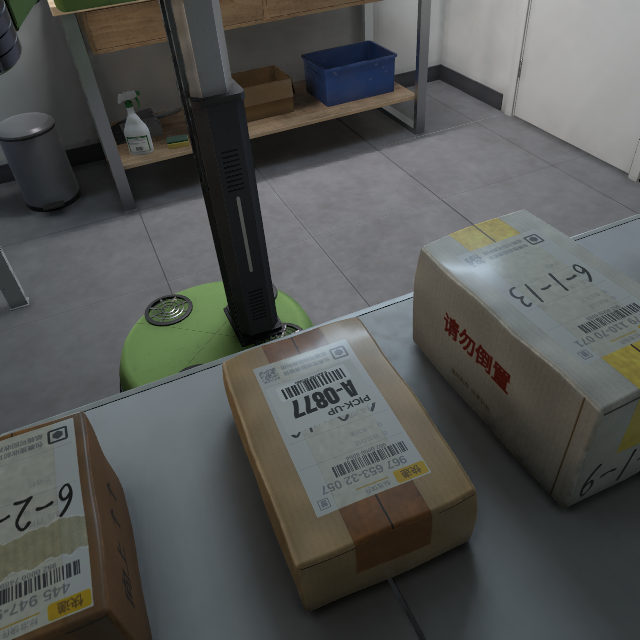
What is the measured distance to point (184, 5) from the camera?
1009mm

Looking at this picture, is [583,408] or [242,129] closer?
[583,408]

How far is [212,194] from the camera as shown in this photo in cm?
124.9

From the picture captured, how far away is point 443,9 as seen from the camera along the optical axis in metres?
3.311

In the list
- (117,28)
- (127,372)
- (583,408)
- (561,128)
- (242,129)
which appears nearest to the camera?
(583,408)

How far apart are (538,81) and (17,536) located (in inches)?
121.73

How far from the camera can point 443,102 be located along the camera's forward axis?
10.773 feet

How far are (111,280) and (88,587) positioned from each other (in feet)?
6.735

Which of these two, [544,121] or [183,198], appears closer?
[183,198]

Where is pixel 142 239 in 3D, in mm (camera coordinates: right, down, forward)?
(-740, -336, 2397)

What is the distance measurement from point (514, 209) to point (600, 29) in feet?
2.793

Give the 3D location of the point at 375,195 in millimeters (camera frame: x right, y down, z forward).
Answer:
(245, -550, 2539)

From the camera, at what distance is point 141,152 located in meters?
2.540

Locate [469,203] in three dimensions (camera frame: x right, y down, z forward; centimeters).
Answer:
(63.3, -49.3, 243.3)

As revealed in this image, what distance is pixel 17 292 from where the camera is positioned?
2.066m

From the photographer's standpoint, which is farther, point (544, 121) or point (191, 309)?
point (544, 121)

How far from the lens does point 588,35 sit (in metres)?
2.477

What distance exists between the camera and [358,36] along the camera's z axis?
320.0 centimetres

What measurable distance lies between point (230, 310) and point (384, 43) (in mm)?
2397

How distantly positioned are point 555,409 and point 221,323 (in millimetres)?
1303

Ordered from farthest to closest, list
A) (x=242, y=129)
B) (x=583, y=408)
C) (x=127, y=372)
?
(x=127, y=372) > (x=242, y=129) > (x=583, y=408)

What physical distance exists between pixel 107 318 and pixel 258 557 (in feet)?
5.897

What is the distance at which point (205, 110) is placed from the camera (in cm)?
111.9
